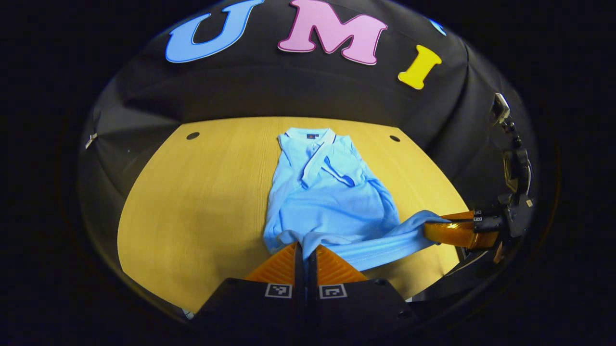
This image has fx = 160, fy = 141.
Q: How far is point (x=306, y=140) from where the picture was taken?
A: 48.3 cm
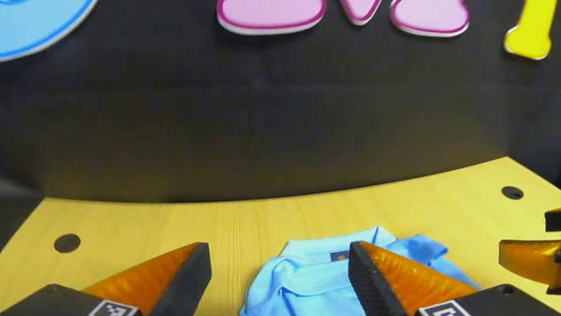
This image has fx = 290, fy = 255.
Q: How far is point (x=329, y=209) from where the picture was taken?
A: 47.5 cm
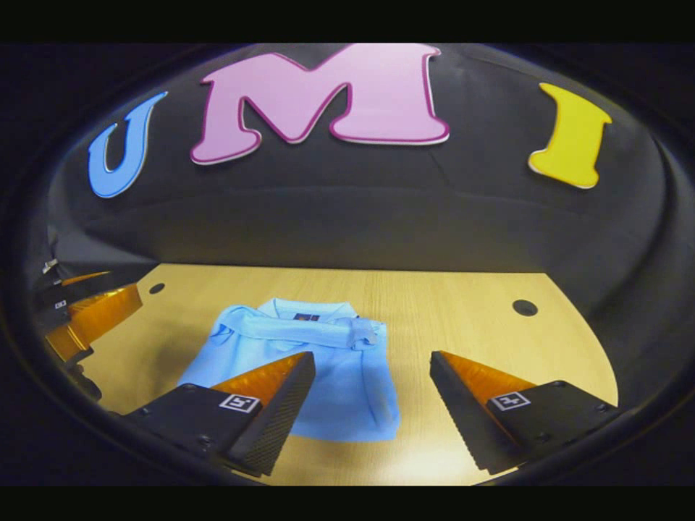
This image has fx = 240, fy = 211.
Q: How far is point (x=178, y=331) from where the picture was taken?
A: 35.5 cm
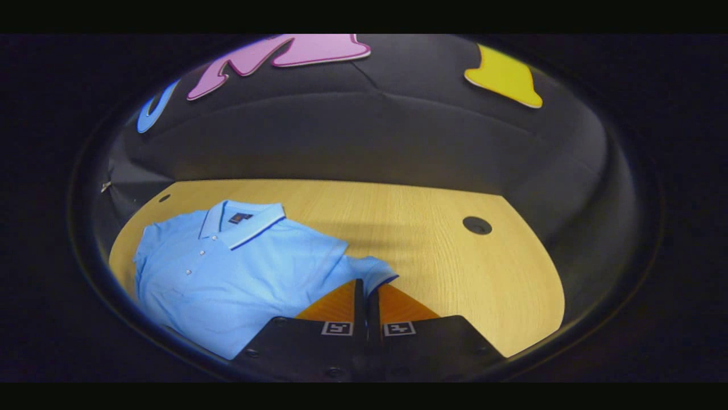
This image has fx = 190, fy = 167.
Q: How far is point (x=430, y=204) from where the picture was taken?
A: 34.2 cm
